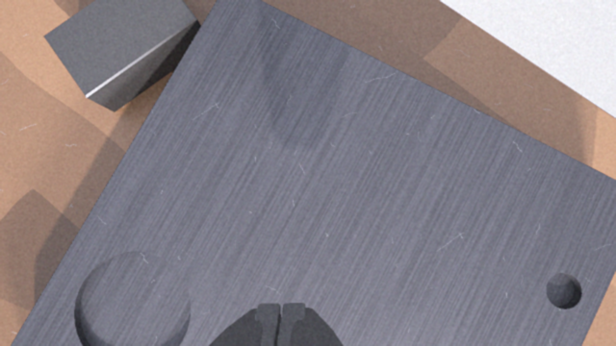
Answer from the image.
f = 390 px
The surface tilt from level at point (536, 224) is 0°.
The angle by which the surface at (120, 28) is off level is 0°.
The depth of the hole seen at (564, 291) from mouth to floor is 5 mm.
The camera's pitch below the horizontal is 83°.
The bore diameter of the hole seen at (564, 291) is 15 mm.
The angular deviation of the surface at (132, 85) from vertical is 0°.
